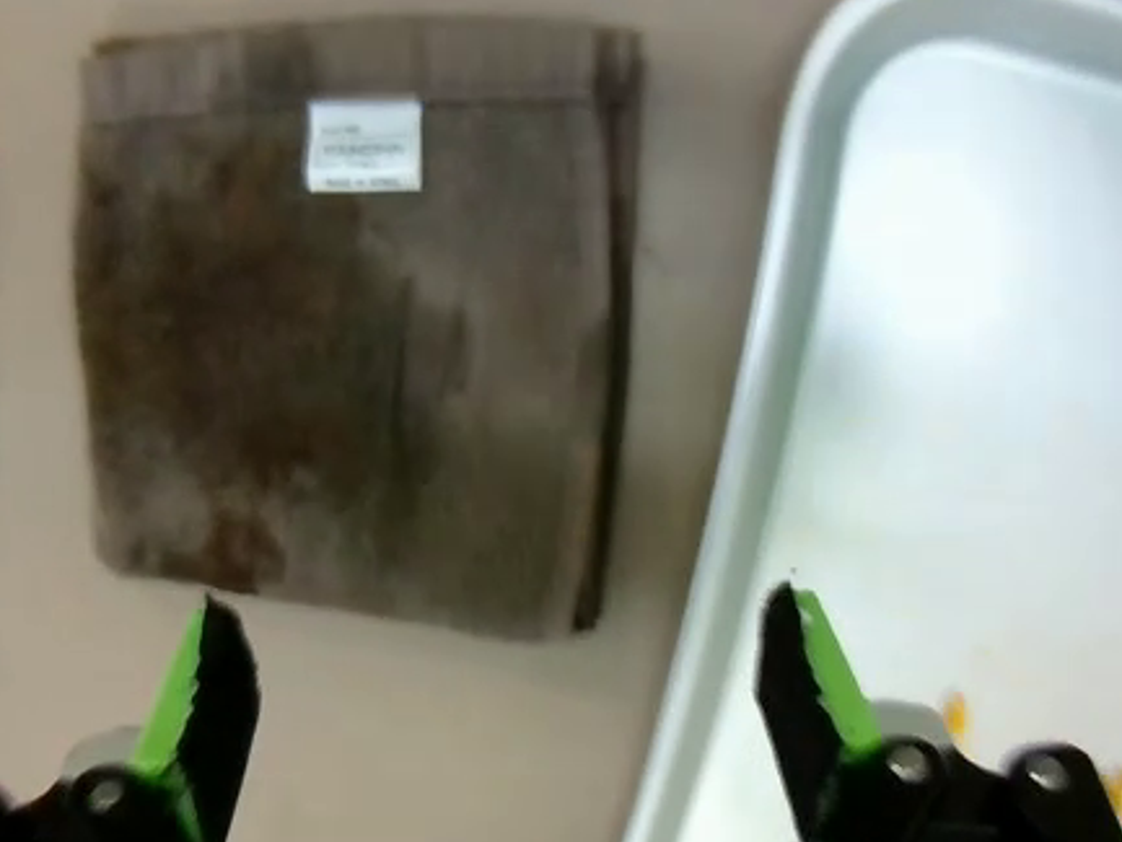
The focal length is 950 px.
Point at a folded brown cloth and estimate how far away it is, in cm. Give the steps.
Pixel: (351, 319)
Endpoints: (338, 607), (364, 17)
Size in the image = √((364 - 338)² + (607 - 17)²) = 591 px
Real size ≈ 16.3 cm
Distance = focal length × real size / size in the image = 950 × 16.3 / 591 = 26.2 cm
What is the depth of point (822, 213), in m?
0.21
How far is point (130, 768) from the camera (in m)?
0.10
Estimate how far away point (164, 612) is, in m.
0.29
